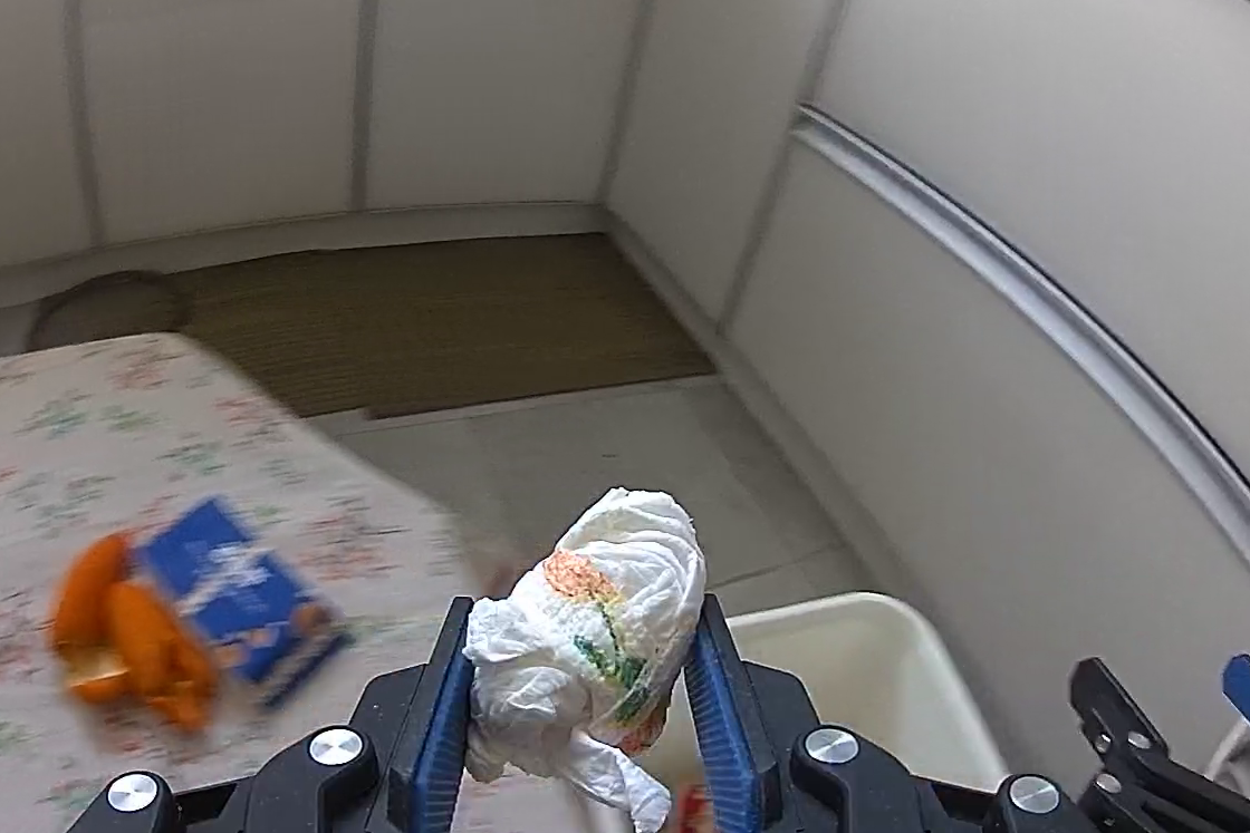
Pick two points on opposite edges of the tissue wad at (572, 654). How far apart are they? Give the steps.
Real size ≈ 3.6 cm
Endpoints: (466, 638), (680, 671)
Apparent size = sqrt((680 - 466)^2 + (671 - 638)^2) = 217 px
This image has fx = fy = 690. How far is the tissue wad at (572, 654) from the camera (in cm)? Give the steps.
Distance from the camera = focal length * real size / apparent size = 690 * 3.6 / 217 = 11.4 cm
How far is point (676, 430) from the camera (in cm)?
86.3
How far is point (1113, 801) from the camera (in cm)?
11.3
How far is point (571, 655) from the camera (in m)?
0.11
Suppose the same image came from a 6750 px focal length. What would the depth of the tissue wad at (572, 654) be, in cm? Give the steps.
Distance from the camera = focal length * real size / apparent size = 6750 * 3.6 / 217 = 112.0 cm
